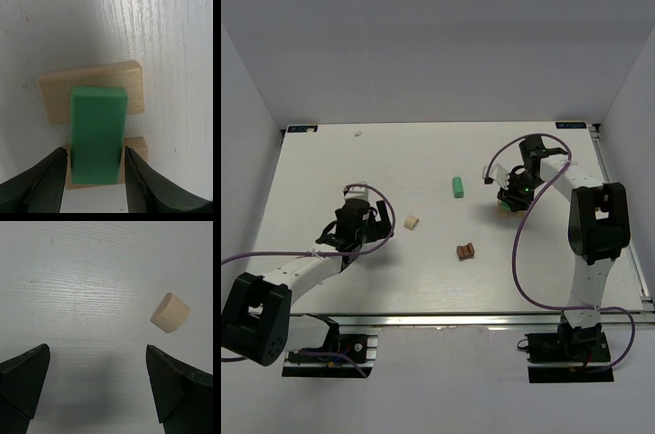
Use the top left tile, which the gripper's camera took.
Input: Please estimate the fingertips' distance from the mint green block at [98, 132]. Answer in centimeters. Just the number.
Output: 1.6
